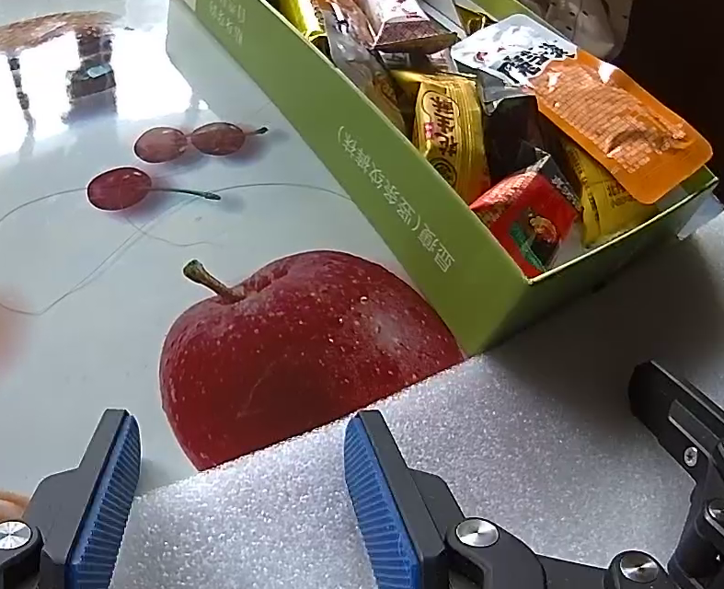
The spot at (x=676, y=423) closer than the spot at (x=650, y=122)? Yep
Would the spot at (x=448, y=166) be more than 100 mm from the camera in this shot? Yep
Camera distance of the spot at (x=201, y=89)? About 205 mm
